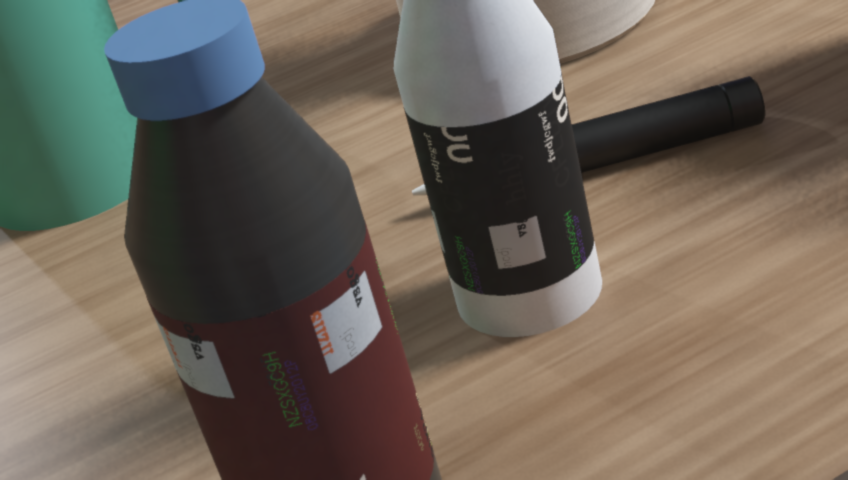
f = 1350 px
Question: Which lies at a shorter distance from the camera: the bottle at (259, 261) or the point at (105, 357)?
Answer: The bottle at (259, 261)

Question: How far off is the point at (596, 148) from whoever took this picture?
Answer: About 0.455 m

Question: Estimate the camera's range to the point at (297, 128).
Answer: About 0.284 m

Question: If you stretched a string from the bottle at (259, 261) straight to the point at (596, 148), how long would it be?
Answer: About 0.205 m

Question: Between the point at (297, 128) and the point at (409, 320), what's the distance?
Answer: About 0.141 m

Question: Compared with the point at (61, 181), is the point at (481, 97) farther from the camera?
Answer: No

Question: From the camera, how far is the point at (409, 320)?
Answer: About 0.415 m

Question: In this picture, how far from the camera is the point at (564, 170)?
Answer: About 0.375 m

